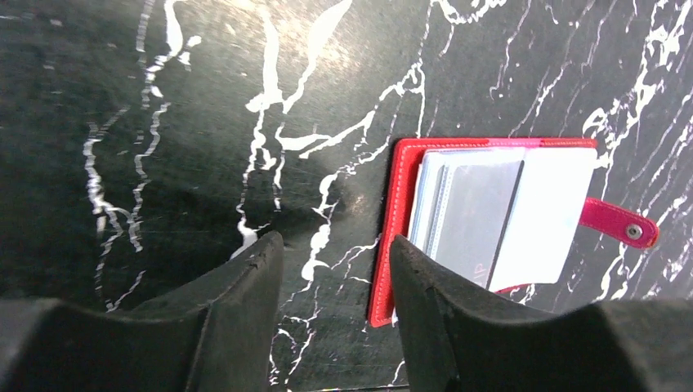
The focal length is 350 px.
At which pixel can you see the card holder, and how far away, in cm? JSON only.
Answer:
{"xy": [400, 205], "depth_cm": 16.8}

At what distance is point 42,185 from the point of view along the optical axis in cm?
10.7

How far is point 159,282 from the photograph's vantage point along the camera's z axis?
135 millimetres

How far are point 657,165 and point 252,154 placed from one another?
0.33 metres

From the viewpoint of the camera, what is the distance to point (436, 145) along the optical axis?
0.547ft

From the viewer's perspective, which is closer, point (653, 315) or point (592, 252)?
point (653, 315)

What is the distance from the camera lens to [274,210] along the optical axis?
14.6 centimetres

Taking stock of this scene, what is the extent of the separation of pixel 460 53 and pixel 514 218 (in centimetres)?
9.9

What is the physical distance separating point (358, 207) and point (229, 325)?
97 millimetres

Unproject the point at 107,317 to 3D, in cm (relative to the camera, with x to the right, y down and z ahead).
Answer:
(-2.7, 1.4, 4.1)

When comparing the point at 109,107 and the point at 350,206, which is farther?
the point at 350,206

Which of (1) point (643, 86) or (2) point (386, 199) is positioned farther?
(1) point (643, 86)

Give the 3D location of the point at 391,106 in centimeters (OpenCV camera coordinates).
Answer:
(2.2, -4.0, 15.3)

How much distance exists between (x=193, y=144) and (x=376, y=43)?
8.0cm

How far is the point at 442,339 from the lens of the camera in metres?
0.07

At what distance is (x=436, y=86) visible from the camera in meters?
0.16

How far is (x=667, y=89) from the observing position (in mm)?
249

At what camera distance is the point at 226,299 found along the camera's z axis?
0.08 m
